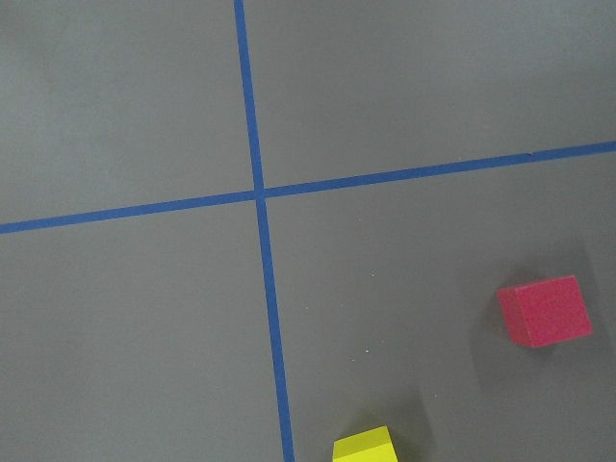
(1) Would you say the spot at [274, 95] lies more than 0.3 meters from where the camera is?
Solution: yes
(2) Is the separation between the spot at [474, 290] and the camera under 0.19 meters?
Solution: no
(3) How far off is the spot at [478, 395] from whoever took this picture? No need to be exact.
Solution: Close to 0.41 meters.
(4) From the camera, how far is the spot at [549, 239]? No need to be exact.
Solution: Approximately 0.42 meters.
(5) Range to the spot at [164, 33]? No need to be exact.
Solution: Estimated at 0.48 meters.
(6) Let me know the depth of the spot at [552, 82]. No need to be exact.
Solution: Roughly 0.44 meters.
(7) what is distance between the spot at [164, 33] and the spot at [274, 95]
No need to be exact.
Solution: Best guess: 0.14 meters.
(8) Please give distance of the spot at [280, 315] from the spot at [552, 82]. No need to be exact.
Solution: Close to 0.35 meters.
